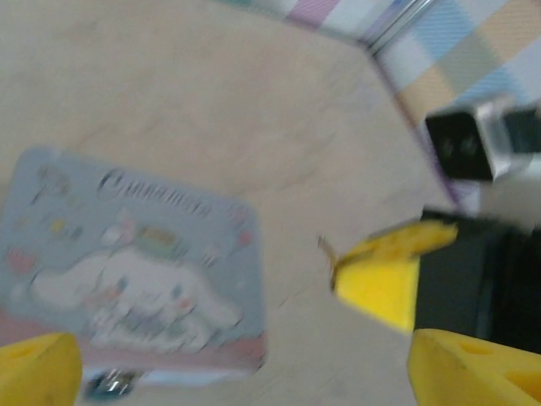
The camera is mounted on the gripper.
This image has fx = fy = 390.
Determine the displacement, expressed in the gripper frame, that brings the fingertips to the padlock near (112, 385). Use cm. left 8.0 centimeters; down 13.4 centimeters; forward 9.9 centimeters
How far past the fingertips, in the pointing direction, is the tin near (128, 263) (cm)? 13.3 centimeters
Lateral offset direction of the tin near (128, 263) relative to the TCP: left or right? left
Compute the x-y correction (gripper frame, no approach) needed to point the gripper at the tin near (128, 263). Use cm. left 7.0 centimeters; down 6.7 centimeters
